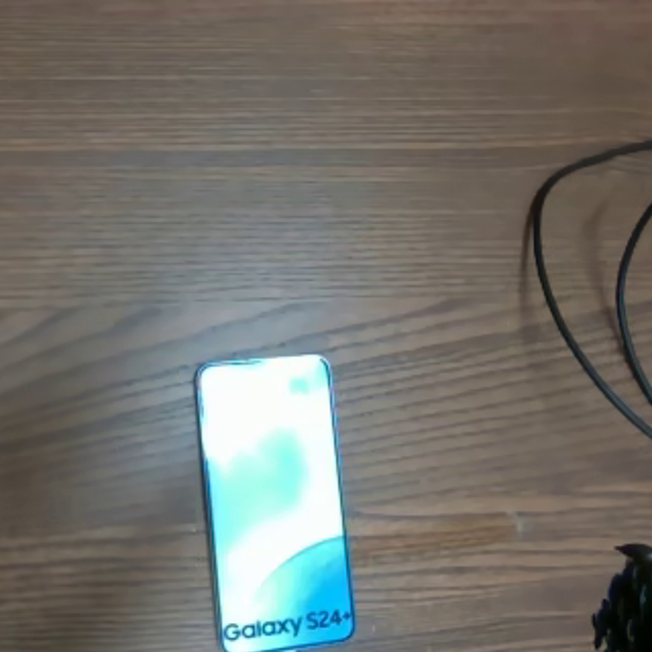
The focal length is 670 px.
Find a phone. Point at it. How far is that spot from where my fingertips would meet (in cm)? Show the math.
Where the fingertips would meet: pixel (239, 602), depth ≈ 9.5 cm
Phone: pixel (269, 447), depth ≈ 36.5 cm
Ahead = object depth - fingertip depth = 36.5 - 9.5 = 27.0 cm
Right of the fingertips ≈ 1.4 cm
Down from the fingertips ≈ 1.0 cm
Straight-line distance = √(ahead² + right² + down²) = √(27.0² + 1.4² + 1.0²) = 27.1 cm
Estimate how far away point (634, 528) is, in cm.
40.7
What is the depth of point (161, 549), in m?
0.358
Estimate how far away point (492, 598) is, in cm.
38.7
